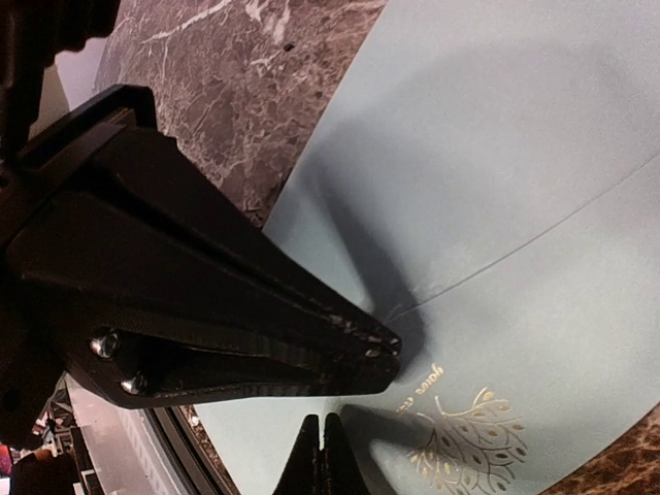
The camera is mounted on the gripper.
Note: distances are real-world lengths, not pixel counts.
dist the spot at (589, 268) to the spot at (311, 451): 7.0 cm
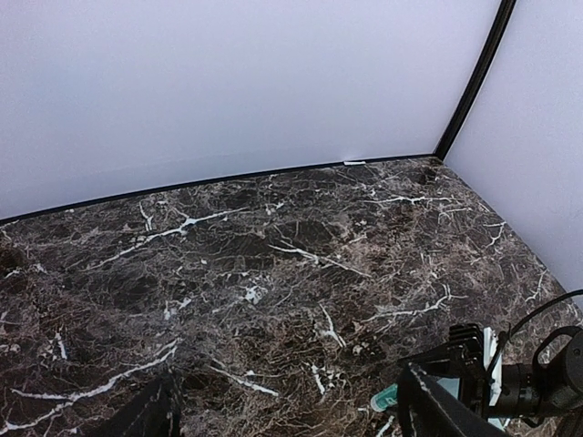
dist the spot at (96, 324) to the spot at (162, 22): 41.8 cm
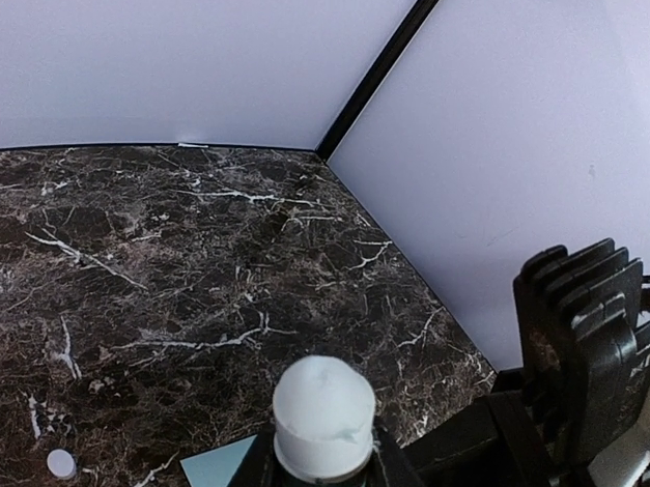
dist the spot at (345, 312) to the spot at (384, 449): 45.5 cm
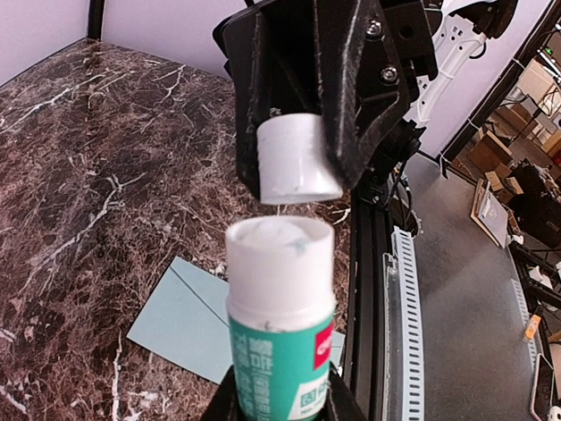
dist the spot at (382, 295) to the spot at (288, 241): 39.4 cm
